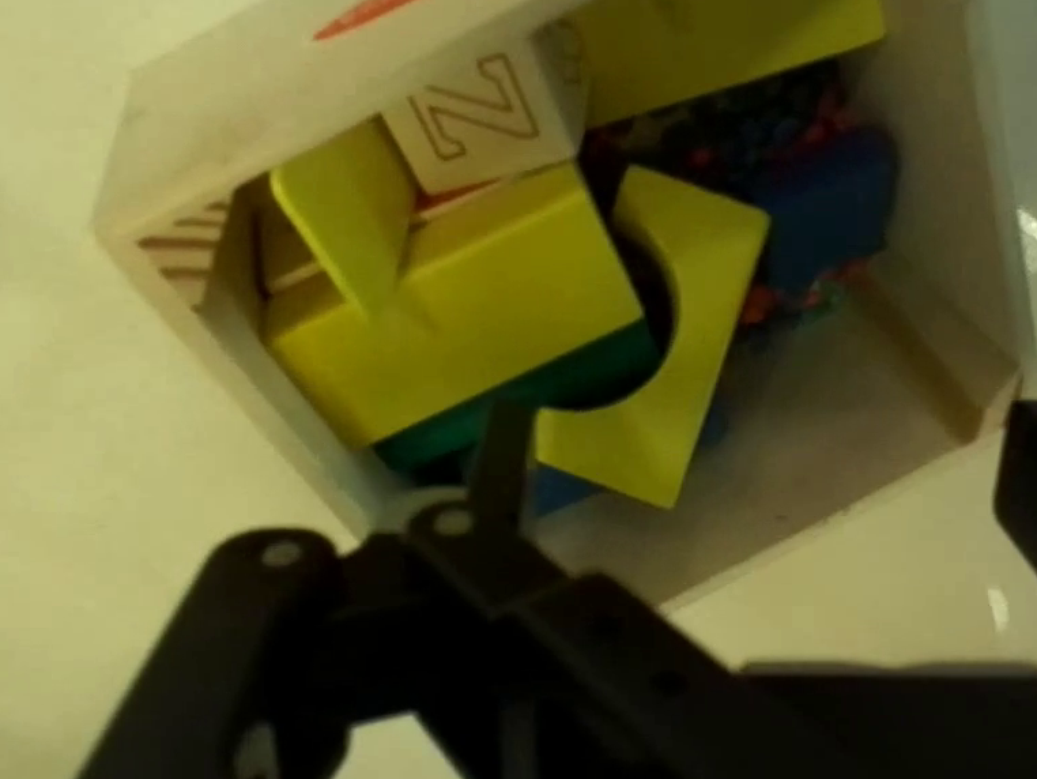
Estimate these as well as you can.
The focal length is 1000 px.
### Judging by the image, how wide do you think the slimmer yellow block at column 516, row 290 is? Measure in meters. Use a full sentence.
The real width of the slimmer yellow block at column 516, row 290 is roughly 0.030 m.

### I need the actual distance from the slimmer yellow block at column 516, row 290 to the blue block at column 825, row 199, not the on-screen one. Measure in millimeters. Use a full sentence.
The real-world distance between the slimmer yellow block at column 516, row 290 and the blue block at column 825, row 199 is approximately 74 mm.

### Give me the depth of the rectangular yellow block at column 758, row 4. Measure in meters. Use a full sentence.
The rectangular yellow block at column 758, row 4 sits 0.178 m from the camera.

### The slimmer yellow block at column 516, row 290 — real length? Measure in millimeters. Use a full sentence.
The real-world length of the slimmer yellow block at column 516, row 290 comes to approximately 58 mm.

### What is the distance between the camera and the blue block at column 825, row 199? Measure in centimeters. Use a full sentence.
From the lens, the blue block at column 825, row 199 is about 20.4 cm away.

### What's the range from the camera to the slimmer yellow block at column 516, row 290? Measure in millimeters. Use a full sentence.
Measured from the camera, the slimmer yellow block at column 516, row 290 is 168 mm away.

